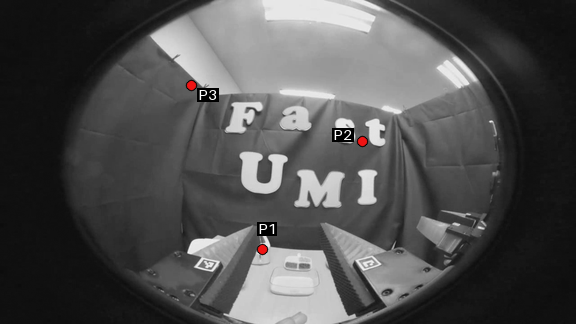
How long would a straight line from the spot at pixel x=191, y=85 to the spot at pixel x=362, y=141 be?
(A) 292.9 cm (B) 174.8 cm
B
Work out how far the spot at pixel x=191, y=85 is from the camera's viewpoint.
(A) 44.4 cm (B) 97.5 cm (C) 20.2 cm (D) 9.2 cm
B
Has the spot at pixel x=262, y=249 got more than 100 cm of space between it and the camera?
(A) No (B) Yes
A
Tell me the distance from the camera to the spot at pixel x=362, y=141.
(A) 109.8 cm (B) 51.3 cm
A
